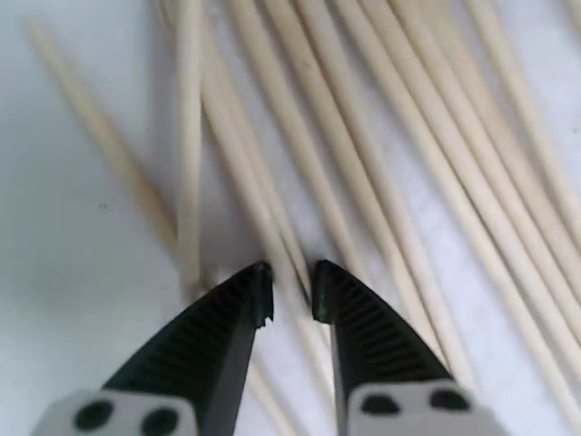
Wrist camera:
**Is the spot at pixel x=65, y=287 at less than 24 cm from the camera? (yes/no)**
yes

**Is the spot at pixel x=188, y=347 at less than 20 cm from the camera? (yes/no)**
yes

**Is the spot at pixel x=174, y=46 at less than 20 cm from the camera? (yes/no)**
yes

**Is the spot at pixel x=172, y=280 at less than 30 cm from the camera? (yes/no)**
yes

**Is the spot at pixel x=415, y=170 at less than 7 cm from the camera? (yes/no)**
no

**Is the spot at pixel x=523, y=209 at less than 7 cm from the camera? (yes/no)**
no

